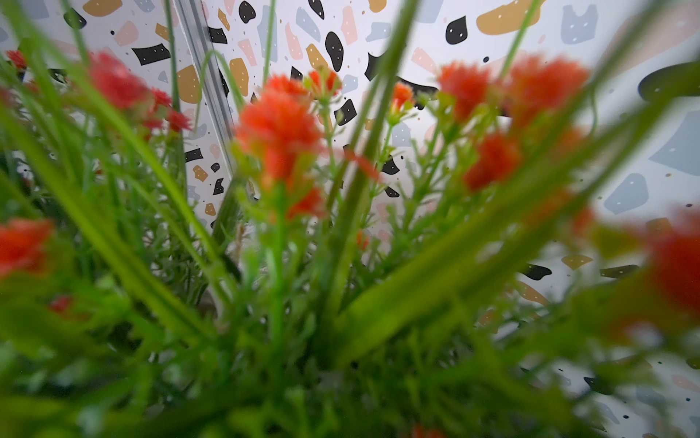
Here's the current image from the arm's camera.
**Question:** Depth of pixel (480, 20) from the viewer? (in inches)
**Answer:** About 9.3 inches

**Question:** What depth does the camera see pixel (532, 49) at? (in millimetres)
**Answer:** About 227 millimetres

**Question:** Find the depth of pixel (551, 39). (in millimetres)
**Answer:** About 217 millimetres

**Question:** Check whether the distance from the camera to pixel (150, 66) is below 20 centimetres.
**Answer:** No

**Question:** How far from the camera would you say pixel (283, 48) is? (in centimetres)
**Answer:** About 37.4 centimetres

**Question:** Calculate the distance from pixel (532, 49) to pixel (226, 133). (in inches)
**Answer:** About 21.4 inches

